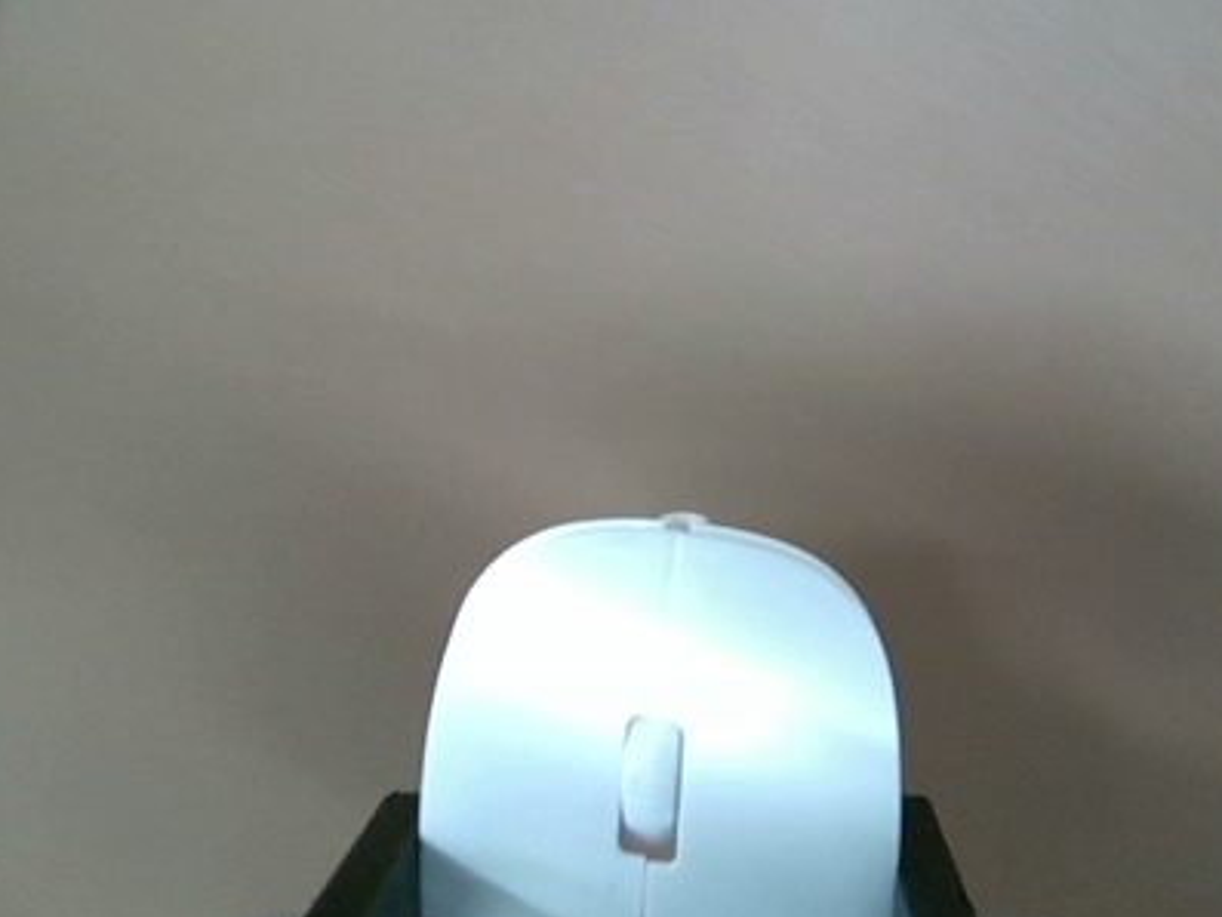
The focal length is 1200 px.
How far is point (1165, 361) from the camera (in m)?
0.227
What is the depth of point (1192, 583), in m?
0.233
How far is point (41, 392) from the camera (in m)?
0.284
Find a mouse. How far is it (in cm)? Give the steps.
Position in the image: (663, 727)
Endpoints: (420, 821), (897, 821)
Apparent size = 897 − 420 = 477 px
Real size ≈ 5.7 cm
Distance from the camera = focal length × real size / apparent size = 1200 × 5.7 / 477 = 14.3 cm
